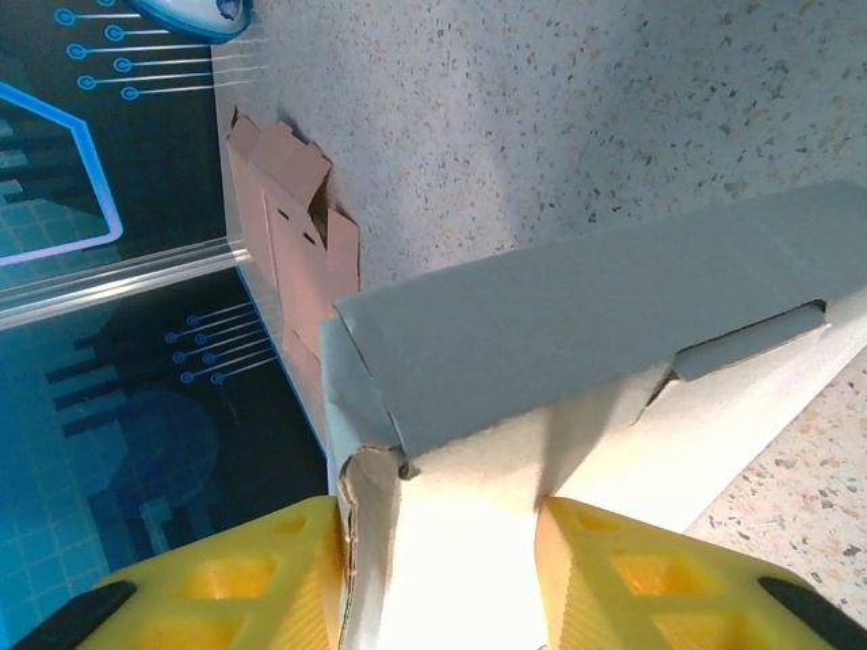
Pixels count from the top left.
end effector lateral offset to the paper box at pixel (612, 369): Right 2.3 cm
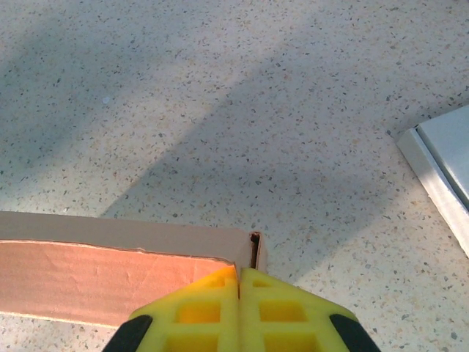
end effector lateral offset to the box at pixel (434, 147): Right 12.8 cm
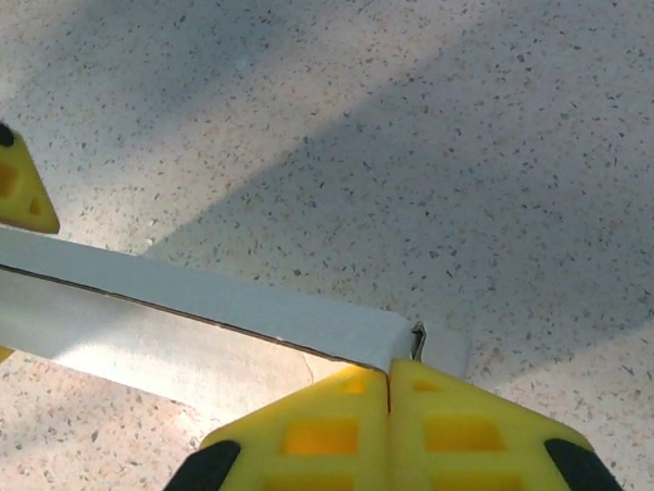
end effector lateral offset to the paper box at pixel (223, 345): Left 3.4 cm
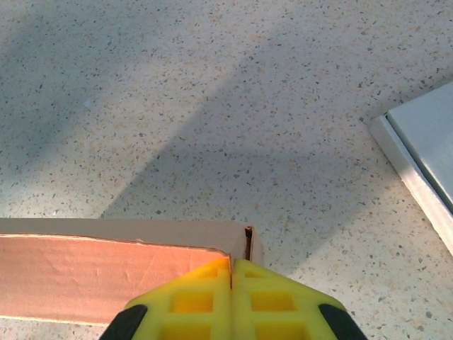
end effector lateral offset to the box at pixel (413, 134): Right 12.0 cm
